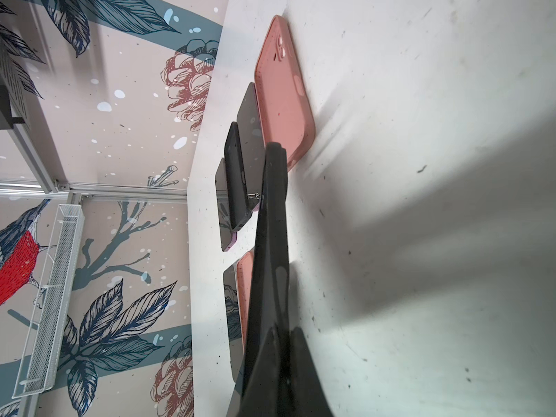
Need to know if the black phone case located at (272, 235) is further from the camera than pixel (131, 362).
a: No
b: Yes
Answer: a
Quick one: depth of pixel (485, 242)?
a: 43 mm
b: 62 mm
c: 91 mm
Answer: c
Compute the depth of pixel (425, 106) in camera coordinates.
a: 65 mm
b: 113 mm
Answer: b
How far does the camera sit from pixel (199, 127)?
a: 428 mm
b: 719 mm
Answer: b
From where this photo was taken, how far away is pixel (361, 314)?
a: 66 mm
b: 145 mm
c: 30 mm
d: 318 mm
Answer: b
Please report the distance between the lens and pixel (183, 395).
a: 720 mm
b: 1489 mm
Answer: a
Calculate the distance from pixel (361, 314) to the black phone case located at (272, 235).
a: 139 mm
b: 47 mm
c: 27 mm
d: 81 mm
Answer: d
